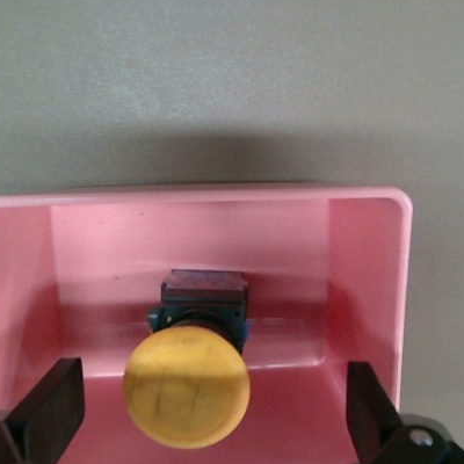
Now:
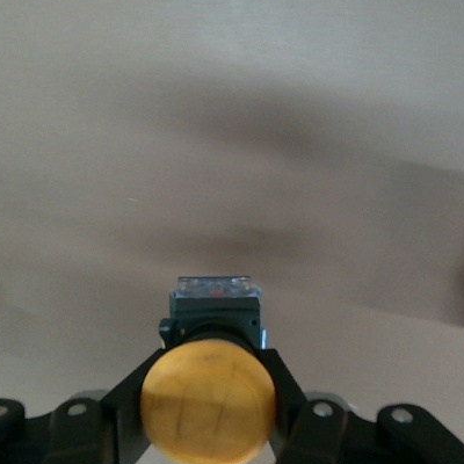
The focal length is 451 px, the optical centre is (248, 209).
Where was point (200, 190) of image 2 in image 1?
out of view
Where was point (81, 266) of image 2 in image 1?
out of view
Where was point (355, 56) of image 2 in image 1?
out of view
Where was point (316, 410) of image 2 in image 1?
on the gripper
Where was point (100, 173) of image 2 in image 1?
out of view
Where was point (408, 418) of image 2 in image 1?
on the gripper
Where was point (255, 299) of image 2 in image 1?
moved
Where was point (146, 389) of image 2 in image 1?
on the gripper
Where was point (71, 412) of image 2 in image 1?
on the gripper
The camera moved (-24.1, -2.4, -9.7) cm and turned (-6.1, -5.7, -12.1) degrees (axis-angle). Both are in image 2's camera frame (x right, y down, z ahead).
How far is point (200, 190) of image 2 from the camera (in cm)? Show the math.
In image 1: out of view, so can't triangulate
Depth ≈ 31.5 cm
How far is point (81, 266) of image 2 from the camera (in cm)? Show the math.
In image 1: out of view, so can't triangulate
Depth ≈ 33.5 cm
